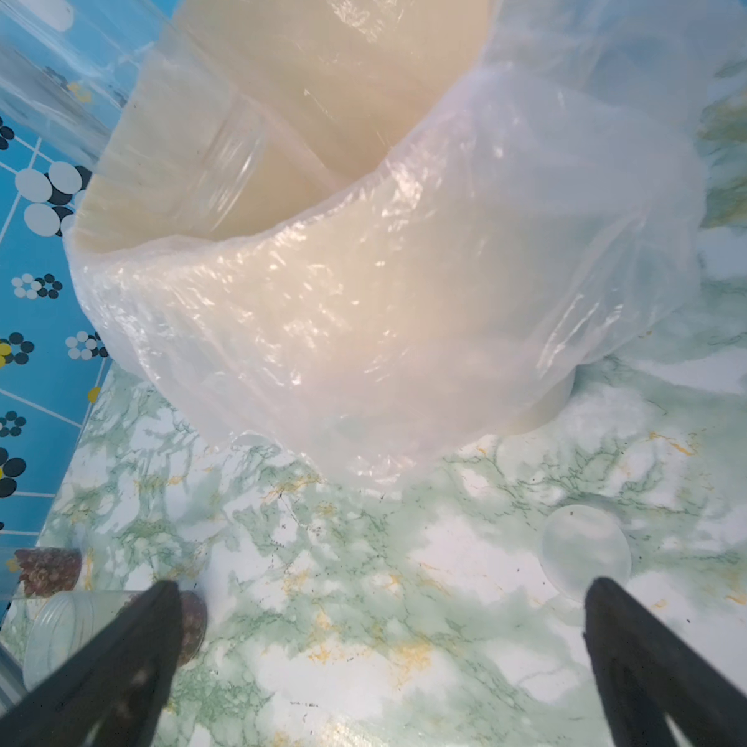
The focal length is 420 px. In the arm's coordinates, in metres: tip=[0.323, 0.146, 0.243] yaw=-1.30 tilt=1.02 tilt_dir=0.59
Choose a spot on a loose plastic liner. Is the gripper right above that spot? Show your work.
Loose plastic liner: at (559, 213)
Where the gripper would land: (533, 603)
Offset right in the image ~ 0.054 m
Offset up in the image ~ 0.079 m
Image right, in the arm's axes = (cos(yaw), sin(yaw)) = (cos(-1.30), sin(-1.30)) = (0.267, -0.964)
Image up, in the arm's axes = (-sin(yaw), cos(yaw)) = (0.964, 0.267)
Move = offset right * image right + offset up * image up = 0.054 * (0.267, -0.964) + 0.079 * (0.964, 0.267) = (0.091, -0.031) m
Goal = tip + move = (0.323, 0.146) + (0.091, -0.031) = (0.414, 0.115) m
Distance to move = sqrt(0.091**2 + (-0.031)**2) = 0.096 m
Lined up (within 0.02 m)? 0.096 >= 0.02, so no
